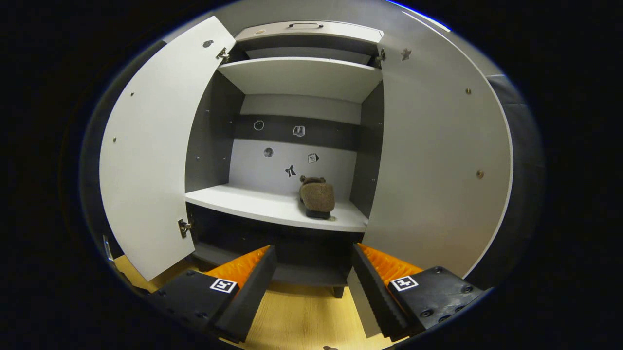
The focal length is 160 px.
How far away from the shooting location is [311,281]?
1.035 ft

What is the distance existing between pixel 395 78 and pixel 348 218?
0.382m

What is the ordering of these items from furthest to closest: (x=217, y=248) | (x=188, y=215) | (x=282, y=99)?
1. (x=282, y=99)
2. (x=217, y=248)
3. (x=188, y=215)

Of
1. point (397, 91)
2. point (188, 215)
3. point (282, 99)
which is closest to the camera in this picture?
point (397, 91)

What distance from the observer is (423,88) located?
151 millimetres

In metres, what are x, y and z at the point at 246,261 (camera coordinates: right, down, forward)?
(-0.055, 0.078, 0.104)

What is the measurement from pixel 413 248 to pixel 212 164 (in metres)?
0.570

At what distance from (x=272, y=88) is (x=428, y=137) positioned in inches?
21.79

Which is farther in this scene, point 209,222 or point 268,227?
point 268,227

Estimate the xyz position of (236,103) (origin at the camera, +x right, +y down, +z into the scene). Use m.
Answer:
(-0.297, -0.335, 0.484)

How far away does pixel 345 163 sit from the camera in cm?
56.0

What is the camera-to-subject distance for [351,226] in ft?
1.005

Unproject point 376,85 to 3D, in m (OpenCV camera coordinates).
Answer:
(0.200, -0.333, 0.372)

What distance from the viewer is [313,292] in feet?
1.240

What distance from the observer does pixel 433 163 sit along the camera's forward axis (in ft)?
0.497

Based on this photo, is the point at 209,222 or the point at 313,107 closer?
the point at 209,222

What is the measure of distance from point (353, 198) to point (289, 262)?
0.320 m

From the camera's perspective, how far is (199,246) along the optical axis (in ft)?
1.124

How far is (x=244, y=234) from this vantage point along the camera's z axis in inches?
19.62

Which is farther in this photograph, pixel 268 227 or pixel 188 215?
pixel 268 227

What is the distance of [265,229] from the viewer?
22.44 inches

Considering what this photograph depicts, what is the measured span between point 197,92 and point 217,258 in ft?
1.711

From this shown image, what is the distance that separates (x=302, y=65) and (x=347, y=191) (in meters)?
0.508
